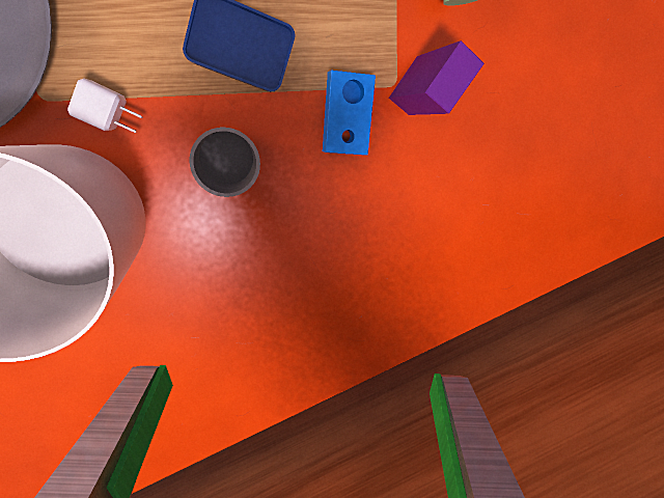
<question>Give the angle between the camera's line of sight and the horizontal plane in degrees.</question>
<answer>69</answer>
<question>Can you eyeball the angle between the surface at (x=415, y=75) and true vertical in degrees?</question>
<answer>0</answer>
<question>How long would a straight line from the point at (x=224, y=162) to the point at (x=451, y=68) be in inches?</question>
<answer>8</answer>
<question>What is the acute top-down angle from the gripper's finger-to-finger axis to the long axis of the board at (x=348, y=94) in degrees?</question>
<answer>87</answer>
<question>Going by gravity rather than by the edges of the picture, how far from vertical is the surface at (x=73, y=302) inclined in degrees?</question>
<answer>2</answer>
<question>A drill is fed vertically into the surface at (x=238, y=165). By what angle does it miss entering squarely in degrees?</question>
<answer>0</answer>
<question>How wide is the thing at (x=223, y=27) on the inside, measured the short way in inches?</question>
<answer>2</answer>
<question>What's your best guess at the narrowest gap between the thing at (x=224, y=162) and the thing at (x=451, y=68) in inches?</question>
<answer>5</answer>
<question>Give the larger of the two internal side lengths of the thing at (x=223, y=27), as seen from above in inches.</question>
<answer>3</answer>
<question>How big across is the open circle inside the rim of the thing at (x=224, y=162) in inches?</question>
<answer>2</answer>
